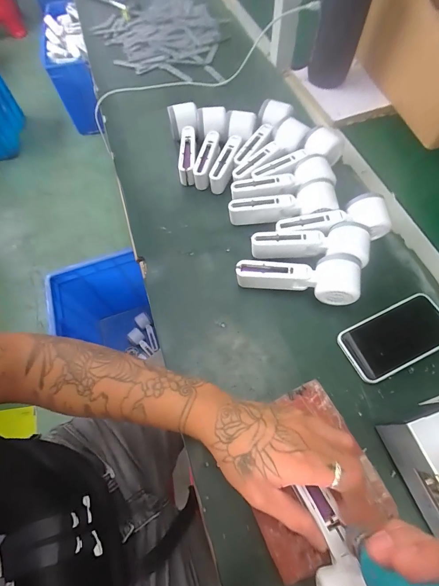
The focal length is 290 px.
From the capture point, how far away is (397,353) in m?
0.383

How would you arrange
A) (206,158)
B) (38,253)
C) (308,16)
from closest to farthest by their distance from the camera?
(206,158) < (308,16) < (38,253)

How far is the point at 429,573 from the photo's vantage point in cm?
15.5

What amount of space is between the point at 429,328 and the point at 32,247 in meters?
1.576

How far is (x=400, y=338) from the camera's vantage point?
0.391m

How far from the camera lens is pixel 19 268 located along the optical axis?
1.382 meters

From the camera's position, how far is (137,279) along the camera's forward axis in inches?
42.32

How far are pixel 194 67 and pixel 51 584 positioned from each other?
3.167 ft

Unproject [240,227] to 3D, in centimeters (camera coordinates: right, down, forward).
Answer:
(3.6, -10.9, 49.3)

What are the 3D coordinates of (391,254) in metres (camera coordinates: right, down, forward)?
(0.258, -0.058, 0.442)

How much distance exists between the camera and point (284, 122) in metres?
0.522

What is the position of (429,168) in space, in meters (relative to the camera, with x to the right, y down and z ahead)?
(0.425, -0.251, 0.596)

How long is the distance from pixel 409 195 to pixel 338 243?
34.6 cm

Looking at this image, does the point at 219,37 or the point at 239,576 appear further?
the point at 219,37

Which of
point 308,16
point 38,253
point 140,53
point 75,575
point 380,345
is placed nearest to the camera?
point 75,575

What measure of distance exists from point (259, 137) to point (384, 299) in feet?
1.136

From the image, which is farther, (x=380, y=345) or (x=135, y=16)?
(x=135, y=16)

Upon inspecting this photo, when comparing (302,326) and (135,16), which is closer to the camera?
(302,326)

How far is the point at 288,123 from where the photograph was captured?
0.522 metres

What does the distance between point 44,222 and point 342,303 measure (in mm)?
1594

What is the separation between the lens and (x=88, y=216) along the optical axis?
59.84 inches

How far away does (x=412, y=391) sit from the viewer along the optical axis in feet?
1.221

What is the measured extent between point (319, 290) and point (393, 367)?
133 millimetres
